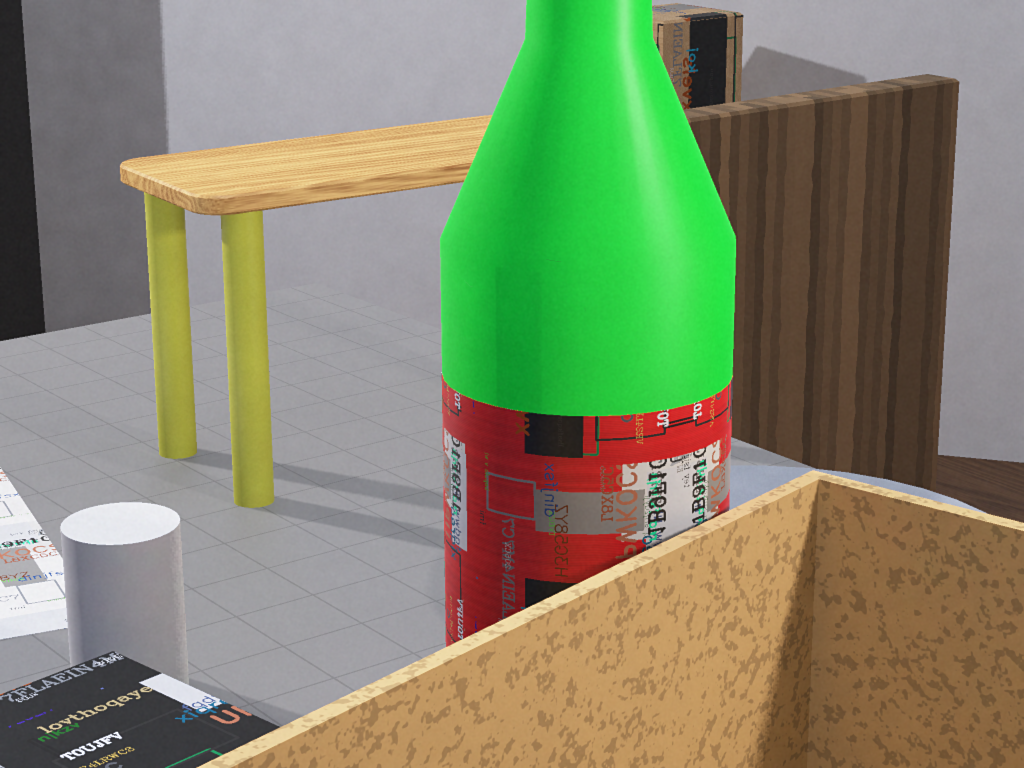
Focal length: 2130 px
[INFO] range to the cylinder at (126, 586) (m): 0.7
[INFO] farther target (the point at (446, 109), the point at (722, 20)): point at (446, 109)
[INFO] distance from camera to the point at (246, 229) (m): 0.9
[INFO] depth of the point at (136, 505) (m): 0.7
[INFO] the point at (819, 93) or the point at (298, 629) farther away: point at (819, 93)
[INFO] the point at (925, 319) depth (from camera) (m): 2.8
